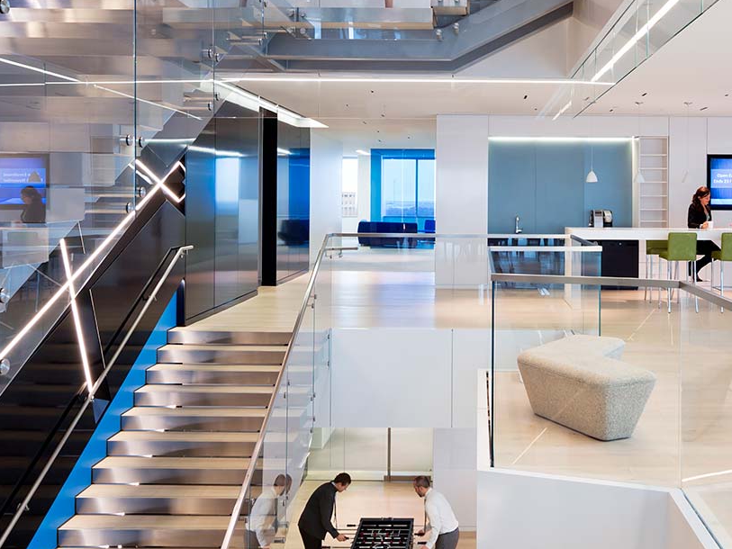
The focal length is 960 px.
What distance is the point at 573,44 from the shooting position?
11.2m

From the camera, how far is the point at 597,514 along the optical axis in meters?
4.85

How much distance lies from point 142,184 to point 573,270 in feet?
17.0

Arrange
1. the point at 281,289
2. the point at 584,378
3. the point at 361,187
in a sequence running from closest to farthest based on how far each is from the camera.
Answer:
the point at 584,378 < the point at 281,289 < the point at 361,187

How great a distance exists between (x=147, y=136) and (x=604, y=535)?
3.28m

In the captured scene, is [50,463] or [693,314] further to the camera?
[50,463]

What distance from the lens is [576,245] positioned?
9.82m

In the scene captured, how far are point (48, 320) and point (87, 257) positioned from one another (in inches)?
21.7

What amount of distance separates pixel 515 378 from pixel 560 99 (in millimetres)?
7192

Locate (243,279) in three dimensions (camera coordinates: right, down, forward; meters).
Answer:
(-1.44, 0.07, 11.62)

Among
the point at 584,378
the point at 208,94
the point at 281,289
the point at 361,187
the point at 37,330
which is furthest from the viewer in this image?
the point at 361,187

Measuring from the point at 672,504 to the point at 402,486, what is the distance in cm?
1041

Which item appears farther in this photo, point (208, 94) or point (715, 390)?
point (208, 94)

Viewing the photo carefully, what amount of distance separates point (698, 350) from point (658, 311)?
0.94m

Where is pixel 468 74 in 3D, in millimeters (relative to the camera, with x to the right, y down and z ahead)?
(1236, -2360, 11485)

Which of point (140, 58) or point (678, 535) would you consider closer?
point (678, 535)

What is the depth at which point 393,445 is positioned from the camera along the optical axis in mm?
15714

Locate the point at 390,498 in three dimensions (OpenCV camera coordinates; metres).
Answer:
(0.38, 3.32, 14.10)

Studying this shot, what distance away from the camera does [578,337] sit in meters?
6.02

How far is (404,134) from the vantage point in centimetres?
2017

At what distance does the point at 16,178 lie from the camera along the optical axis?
371cm

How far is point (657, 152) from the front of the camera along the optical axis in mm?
15486

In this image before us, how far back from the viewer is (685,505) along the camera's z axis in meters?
4.44
